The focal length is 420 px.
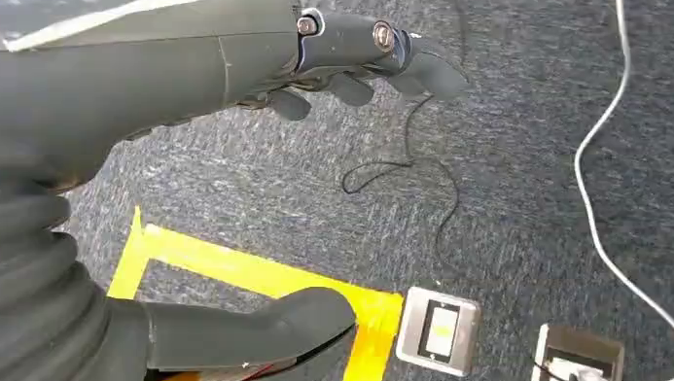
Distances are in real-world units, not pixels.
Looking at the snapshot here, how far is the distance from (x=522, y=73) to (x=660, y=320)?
0.476m

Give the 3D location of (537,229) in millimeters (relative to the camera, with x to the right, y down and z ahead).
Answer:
(343, 67, 695)

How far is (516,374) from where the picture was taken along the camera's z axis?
0.652 m

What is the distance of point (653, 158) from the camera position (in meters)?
0.674

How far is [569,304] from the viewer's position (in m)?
0.656

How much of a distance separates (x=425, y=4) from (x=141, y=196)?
72.9 centimetres

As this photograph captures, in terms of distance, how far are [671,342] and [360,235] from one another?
1.707 feet

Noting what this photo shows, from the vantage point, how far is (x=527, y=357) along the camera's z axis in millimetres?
654

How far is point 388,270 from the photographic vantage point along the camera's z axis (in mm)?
745

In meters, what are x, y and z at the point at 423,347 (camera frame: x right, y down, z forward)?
(0.146, 0.265, 0.697)

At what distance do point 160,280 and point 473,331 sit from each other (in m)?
0.611

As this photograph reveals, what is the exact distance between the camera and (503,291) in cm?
68.7

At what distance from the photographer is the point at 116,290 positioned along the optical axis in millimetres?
887

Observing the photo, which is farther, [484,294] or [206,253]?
[206,253]

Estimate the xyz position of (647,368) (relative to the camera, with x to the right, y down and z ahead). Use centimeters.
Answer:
(47.5, 27.4, 60.8)

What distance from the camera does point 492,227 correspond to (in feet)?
2.345

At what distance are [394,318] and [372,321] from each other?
0.125ft

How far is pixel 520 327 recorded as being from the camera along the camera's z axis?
0.667m

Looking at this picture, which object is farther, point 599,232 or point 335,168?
point 335,168

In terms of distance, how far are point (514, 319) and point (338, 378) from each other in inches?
12.32

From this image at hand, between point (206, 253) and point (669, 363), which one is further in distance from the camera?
point (206, 253)
